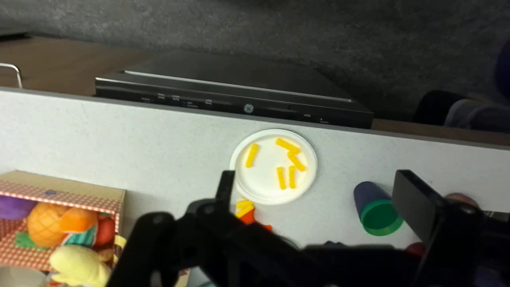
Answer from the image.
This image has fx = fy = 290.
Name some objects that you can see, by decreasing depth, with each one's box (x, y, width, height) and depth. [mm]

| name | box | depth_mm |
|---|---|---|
| white plate | [230, 129, 88, 76] | 632 |
| yellow french fry | [289, 165, 7, 24] | 617 |
| yellow french fry | [245, 144, 14, 24] | 593 |
| yellow french fry | [276, 138, 24, 16] | 589 |
| checkered cardboard box | [0, 171, 125, 100] | 585 |
| purple toy | [0, 196, 37, 24] | 571 |
| green and purple cup | [353, 181, 50, 55] | 566 |
| orange toy pumpkin | [27, 202, 42, 45] | 550 |
| yellow plush toy | [49, 245, 62, 42] | 532 |

